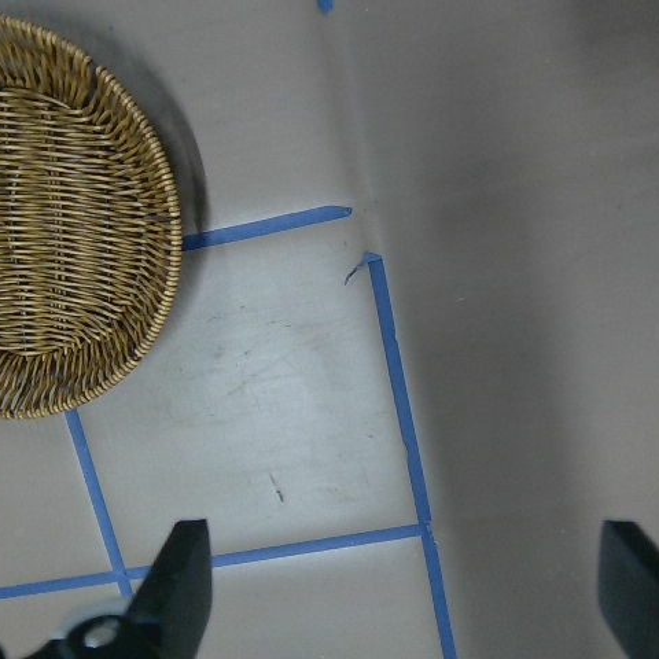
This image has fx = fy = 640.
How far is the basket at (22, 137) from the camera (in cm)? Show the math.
Actual span ≈ 23.5 cm
Edges: (38, 28), (38, 416)
Span in pixels = 416 - 28 = 388 px
Distance from the camera = focal length × actual span / span in pixels = 640 × 23.5 / 388 = 38.8 cm
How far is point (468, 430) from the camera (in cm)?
44.1
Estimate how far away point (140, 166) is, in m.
0.395
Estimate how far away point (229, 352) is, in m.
0.436
